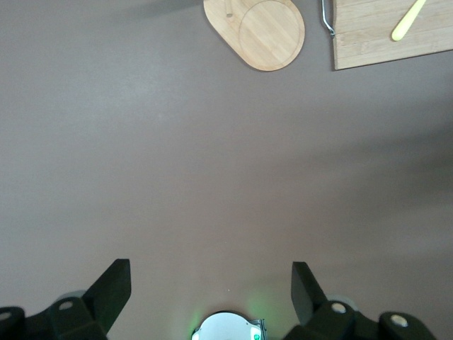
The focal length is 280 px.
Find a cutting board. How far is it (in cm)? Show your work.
Location: (265, 31)
Endpoints: (221, 35), (304, 35)
Apparent size = 304 − 221 = 83 px
Physical size ≈ 16.3 cm
Depth = focal length × physical size ÷ apparent size = 280 × 16.3 ÷ 83 = 55.0 cm
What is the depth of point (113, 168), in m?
0.629
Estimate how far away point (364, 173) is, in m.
0.616
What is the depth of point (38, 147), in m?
0.620
